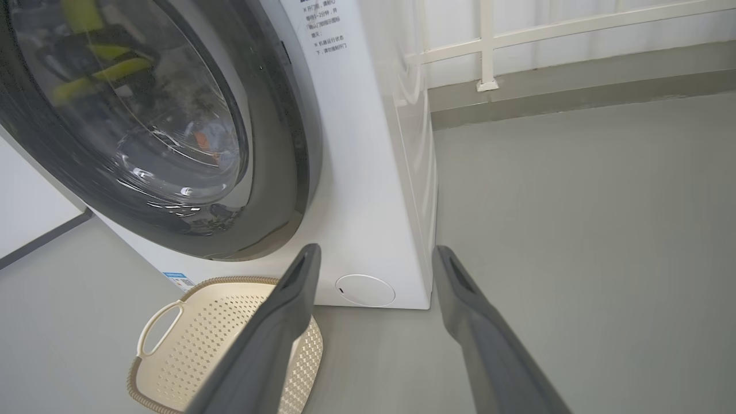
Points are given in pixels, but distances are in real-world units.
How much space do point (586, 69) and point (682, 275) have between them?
31.43 inches

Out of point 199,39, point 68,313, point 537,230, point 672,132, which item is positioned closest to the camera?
point 199,39

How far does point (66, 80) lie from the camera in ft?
1.107

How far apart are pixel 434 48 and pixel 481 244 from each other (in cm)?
70.0

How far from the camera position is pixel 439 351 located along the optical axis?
41.8 cm

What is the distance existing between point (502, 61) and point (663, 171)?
64.1 centimetres

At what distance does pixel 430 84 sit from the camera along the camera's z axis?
1026mm

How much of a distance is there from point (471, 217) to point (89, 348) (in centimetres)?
95.0

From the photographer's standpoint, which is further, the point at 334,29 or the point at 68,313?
the point at 68,313

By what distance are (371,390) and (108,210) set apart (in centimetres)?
47.9

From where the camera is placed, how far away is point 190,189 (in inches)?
16.33

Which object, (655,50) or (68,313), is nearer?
(68,313)

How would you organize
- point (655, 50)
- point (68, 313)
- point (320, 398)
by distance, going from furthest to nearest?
point (655, 50)
point (68, 313)
point (320, 398)

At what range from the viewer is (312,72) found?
0.251m

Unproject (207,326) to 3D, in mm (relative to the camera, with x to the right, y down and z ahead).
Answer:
(-309, 230, 523)

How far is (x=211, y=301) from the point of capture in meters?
0.520

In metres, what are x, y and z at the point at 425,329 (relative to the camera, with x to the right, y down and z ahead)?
(0.090, 0.200, 0.452)

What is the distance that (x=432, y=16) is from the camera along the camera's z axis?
886 millimetres

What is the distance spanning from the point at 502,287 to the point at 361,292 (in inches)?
9.28

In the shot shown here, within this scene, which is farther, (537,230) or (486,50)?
(486,50)

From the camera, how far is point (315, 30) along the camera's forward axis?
8.98 inches

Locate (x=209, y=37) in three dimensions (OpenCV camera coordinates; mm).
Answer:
(-131, -138, 222)

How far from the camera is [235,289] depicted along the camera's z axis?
0.500 meters
